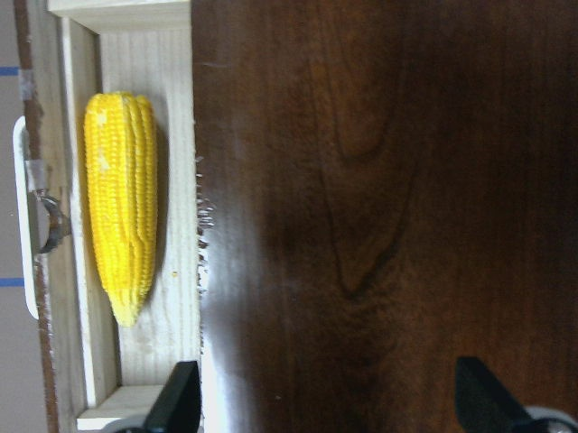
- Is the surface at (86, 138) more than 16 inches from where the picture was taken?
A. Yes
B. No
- B. No
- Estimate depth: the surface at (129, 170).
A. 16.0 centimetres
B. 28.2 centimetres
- B. 28.2 centimetres
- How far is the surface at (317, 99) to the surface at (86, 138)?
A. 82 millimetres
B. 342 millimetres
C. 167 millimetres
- C. 167 millimetres
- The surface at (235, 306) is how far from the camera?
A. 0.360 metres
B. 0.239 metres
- B. 0.239 metres
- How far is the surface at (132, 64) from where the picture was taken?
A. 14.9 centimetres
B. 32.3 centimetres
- B. 32.3 centimetres
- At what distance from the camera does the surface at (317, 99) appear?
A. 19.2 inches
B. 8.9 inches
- B. 8.9 inches
